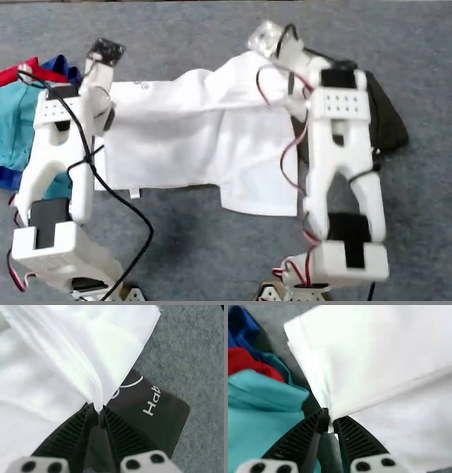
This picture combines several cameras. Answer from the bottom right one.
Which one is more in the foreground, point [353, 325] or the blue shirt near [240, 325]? Point [353, 325].
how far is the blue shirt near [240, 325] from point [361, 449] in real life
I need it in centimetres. Around 17.8 cm, point to point.
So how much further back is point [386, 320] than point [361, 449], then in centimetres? 5.7 cm more distance.
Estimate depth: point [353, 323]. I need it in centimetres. That's 14.7 cm.
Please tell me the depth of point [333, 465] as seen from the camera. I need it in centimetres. About 18.4 cm from the camera.
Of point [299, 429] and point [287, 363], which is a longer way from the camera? The more distant is point [287, 363].
